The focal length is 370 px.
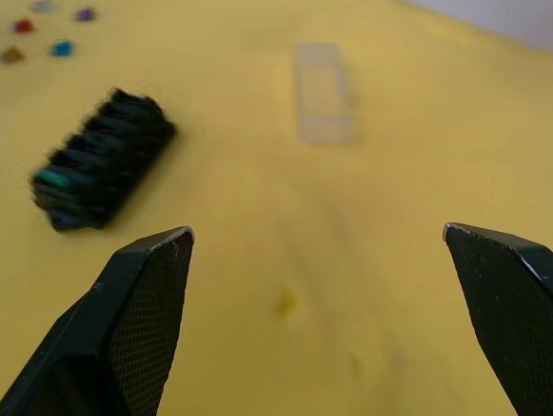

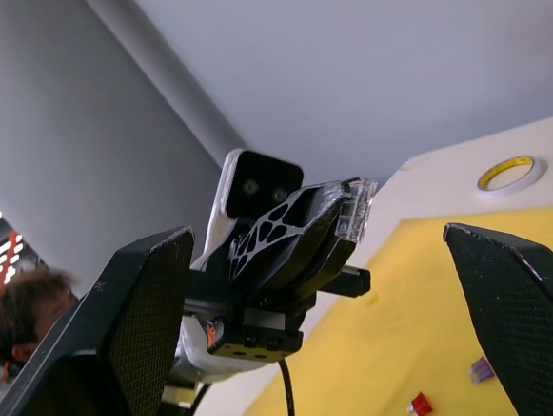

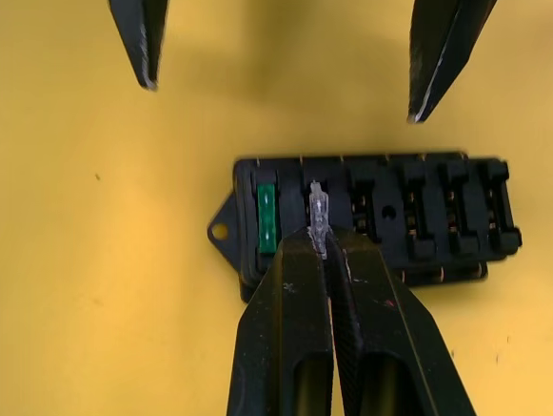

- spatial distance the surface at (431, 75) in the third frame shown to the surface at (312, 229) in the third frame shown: 2.0 inches
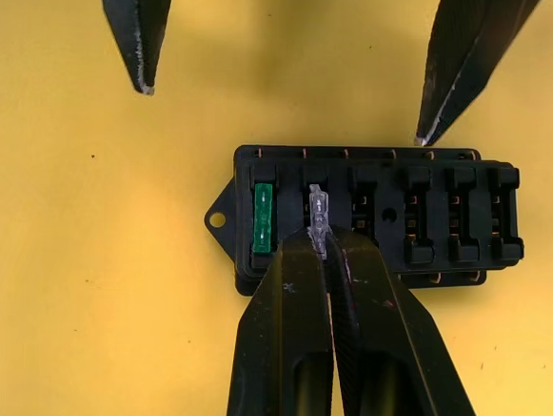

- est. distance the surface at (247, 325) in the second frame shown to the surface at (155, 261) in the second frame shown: 3.5 inches
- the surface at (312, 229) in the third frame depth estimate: 4.0 inches
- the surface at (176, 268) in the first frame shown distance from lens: 3.5 inches
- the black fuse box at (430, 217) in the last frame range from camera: 4.6 inches
